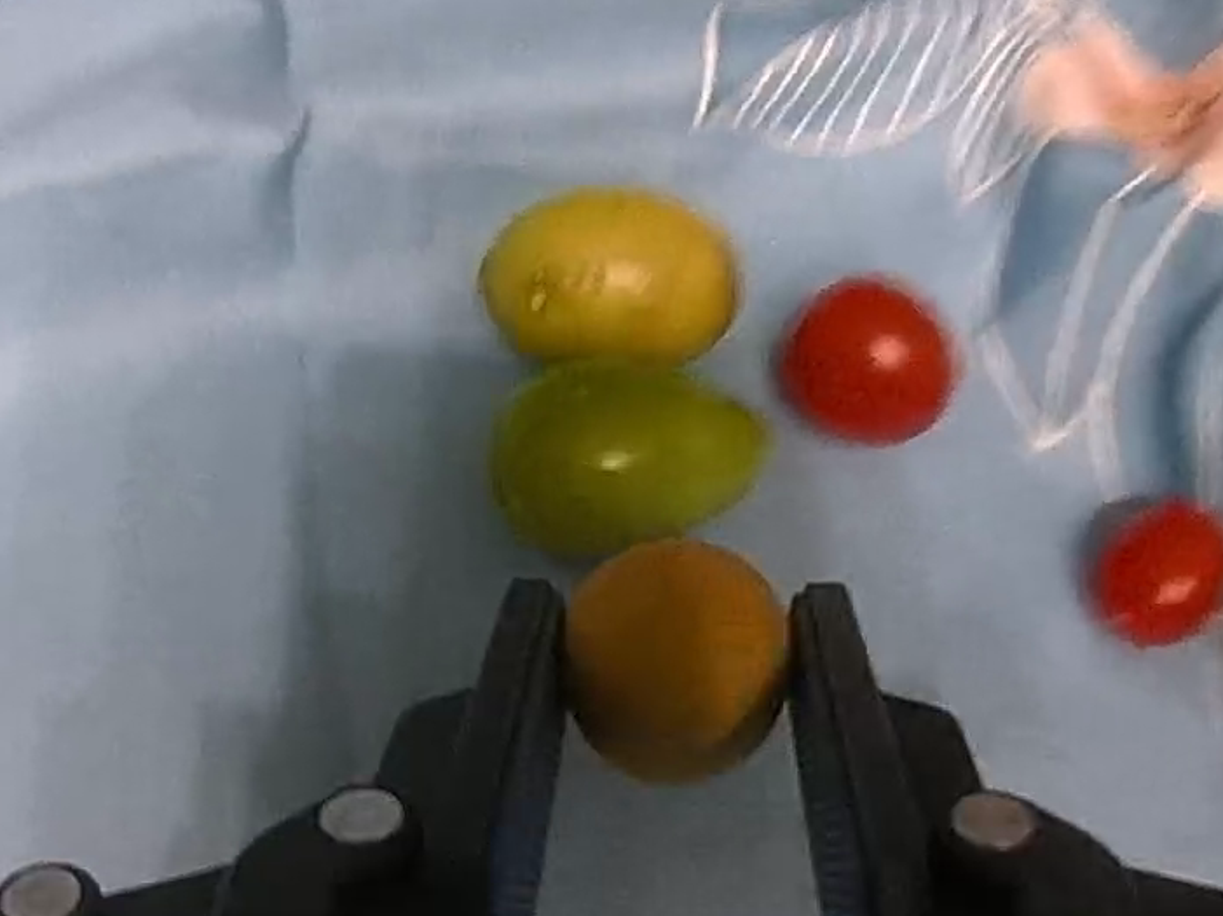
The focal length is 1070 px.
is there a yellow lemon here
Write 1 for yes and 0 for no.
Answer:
1
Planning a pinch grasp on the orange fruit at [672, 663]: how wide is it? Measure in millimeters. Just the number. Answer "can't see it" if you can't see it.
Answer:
23
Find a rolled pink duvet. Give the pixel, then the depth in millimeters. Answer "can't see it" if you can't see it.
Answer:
can't see it
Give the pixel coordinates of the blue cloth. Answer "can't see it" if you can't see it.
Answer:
[77, 82]
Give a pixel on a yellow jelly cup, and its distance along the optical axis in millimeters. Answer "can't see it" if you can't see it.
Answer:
can't see it
